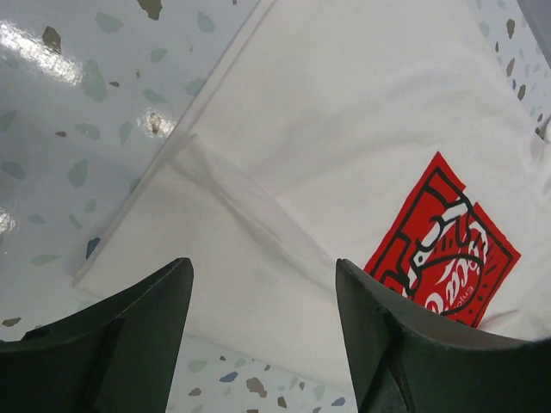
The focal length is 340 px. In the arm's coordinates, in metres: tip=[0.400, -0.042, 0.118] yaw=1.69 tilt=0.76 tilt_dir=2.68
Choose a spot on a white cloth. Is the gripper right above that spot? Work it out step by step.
White cloth: at (336, 107)
Spot straight below the gripper: (198, 213)
Offset right in the picture ≈ 0.116 m
Offset up in the picture ≈ 0.078 m
Picture right, in the arm's axes = (cos(yaw), sin(yaw)) = (cos(1.69), sin(1.69)) = (-0.119, 0.993)
Picture up, in the arm's axes = (-sin(yaw), cos(yaw)) = (-0.993, -0.119)
Move = offset right · picture right + offset up · picture up = 0.116 · (-0.119, 0.993) + 0.078 · (-0.993, -0.119) = (-0.091, 0.106) m
New position = tip + move = (0.400, -0.042) + (-0.091, 0.106) = (0.309, 0.064) m
Length of the move = √((-0.091)² + 0.106²) = 0.140 m
Lined up (within 0.02 m)? 0.140 ≥ 0.02, so no
